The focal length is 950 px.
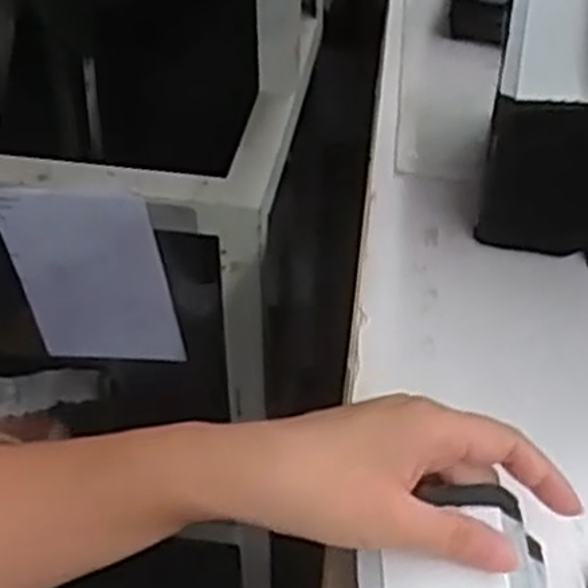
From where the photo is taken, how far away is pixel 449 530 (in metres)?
0.39

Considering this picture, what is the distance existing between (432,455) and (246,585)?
85.6 centimetres

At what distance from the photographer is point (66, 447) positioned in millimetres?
405

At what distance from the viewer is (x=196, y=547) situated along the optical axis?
3.850 ft

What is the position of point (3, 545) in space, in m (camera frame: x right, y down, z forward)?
(-0.115, 0.100, 0.385)

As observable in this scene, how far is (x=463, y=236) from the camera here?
610 mm

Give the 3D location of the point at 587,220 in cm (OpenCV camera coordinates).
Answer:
(17.8, -4.4, 57.4)

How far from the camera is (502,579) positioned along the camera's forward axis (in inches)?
15.67

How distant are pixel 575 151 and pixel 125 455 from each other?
0.31 meters

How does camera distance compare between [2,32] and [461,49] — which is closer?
[461,49]

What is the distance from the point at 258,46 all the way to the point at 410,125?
0.32 metres

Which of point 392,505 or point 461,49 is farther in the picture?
point 461,49

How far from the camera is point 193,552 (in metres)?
1.18

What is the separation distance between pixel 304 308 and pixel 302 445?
3.423ft

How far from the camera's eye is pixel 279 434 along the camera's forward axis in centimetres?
38.6

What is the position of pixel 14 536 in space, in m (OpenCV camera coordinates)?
(-0.111, 0.096, 0.385)

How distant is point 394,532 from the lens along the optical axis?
0.39 metres

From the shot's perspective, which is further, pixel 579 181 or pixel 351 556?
pixel 579 181

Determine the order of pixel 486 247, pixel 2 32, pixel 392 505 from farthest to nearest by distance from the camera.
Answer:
1. pixel 2 32
2. pixel 486 247
3. pixel 392 505

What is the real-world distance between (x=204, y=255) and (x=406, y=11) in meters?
0.40

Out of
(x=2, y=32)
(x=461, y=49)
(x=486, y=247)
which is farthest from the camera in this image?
(x=2, y=32)

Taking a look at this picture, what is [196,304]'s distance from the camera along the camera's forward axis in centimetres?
113.8

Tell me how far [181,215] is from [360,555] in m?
0.49
